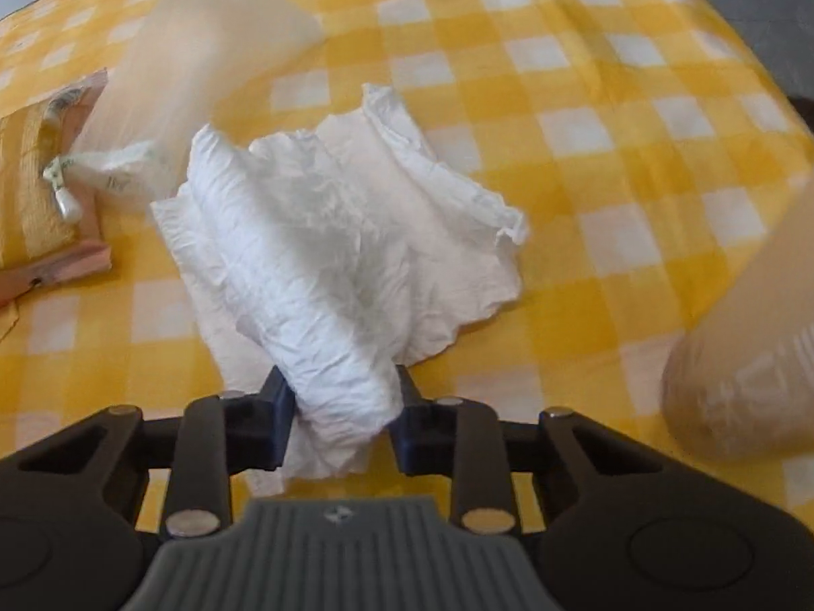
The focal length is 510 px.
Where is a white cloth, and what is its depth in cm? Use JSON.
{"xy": [336, 256], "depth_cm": 13.3}
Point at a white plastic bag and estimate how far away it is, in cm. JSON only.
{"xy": [216, 31], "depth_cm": 19.8}
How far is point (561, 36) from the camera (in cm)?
21.7
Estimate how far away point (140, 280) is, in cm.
19.3
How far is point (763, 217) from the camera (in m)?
0.153
